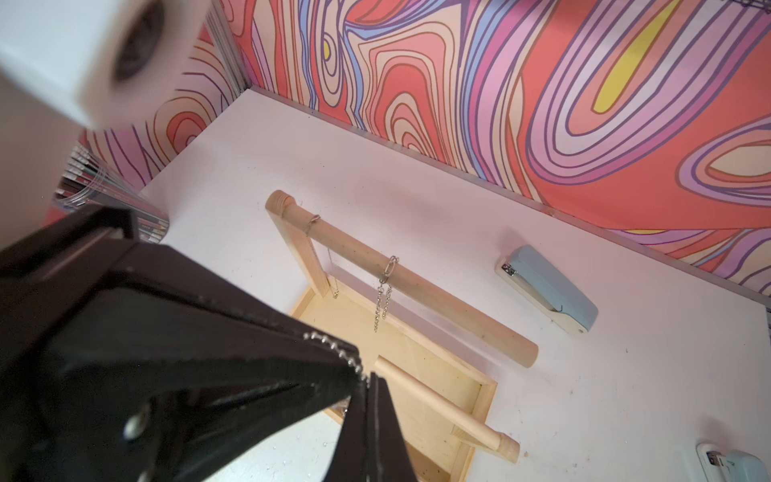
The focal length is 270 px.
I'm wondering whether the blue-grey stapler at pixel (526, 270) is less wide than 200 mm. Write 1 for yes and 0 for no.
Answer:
1
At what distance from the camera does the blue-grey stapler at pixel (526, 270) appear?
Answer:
421 mm
